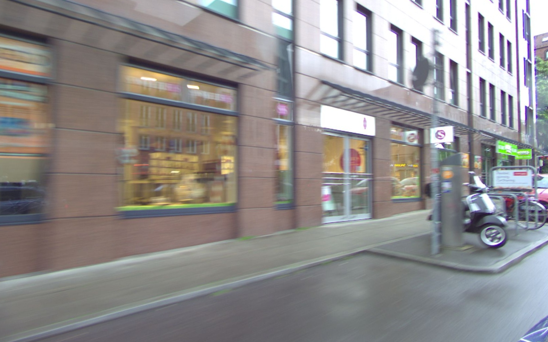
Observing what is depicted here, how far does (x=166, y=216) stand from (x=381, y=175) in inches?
291

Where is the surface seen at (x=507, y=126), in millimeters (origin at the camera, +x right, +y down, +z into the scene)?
(13566, -2504, 20869)

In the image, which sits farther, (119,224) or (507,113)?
(507,113)

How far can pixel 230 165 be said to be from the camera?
7.69 meters

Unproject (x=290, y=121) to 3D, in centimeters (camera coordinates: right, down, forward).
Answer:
(41, -119, 868)

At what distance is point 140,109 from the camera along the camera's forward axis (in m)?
10.5

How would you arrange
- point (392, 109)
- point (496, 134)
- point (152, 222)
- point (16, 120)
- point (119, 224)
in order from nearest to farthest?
point (16, 120), point (119, 224), point (152, 222), point (392, 109), point (496, 134)

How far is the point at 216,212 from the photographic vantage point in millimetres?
7083

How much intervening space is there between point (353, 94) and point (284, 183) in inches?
114

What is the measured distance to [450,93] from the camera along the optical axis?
15.3 meters

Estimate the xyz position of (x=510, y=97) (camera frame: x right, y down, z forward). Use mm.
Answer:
(14152, -4233, 21499)

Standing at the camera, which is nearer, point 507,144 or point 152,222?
point 152,222

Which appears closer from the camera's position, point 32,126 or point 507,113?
point 32,126

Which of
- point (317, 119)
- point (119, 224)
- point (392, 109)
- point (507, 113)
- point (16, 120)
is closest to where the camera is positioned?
point (16, 120)

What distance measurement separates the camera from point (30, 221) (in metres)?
4.84

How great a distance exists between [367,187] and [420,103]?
4237 millimetres

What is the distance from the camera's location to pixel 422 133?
13651mm

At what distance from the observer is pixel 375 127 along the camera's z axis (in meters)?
11.2

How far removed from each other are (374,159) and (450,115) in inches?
248

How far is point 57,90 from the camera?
504 centimetres

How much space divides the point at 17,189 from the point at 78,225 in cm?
96

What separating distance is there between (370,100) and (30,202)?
27.5 feet

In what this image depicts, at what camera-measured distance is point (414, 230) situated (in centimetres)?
861
